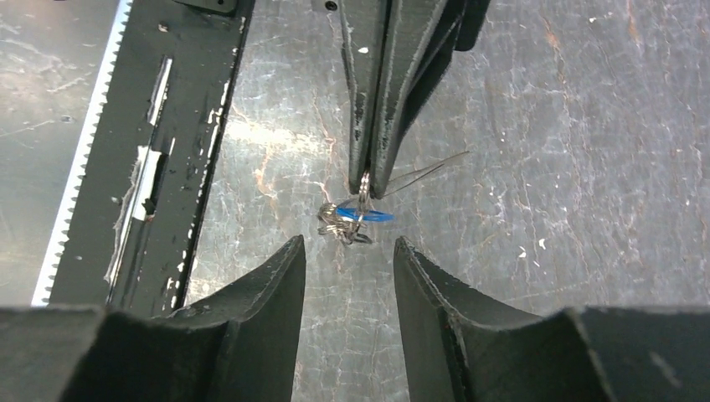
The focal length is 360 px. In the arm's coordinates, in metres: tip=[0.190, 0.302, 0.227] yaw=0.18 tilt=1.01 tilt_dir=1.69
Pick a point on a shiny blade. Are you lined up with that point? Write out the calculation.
Shiny blade: at (58, 239)
Going straight down, the gripper lands at: (329, 244)
Gap right in the picture ≈ -0.261 m
Gap up in the picture ≈ 0.004 m
Picture right, in the arm's axes = (cos(yaw), sin(yaw)) = (cos(0.18), sin(0.18)) = (0.984, 0.179)
Picture up, in the arm's axes = (-sin(yaw), cos(yaw)) = (-0.179, 0.984)
Move = gap right * picture right + gap up * picture up = -0.261 * (0.984, 0.179) + 0.004 * (-0.179, 0.984) = (-0.258, -0.043) m
Goal = tip + move = (0.190, 0.302) + (-0.258, -0.043) = (-0.068, 0.259) m
Distance to move = sqrt((-0.258)^2 + (-0.043)^2) = 0.262 m
Lined up (within 0.02 m)? 0.262 >= 0.02, so no
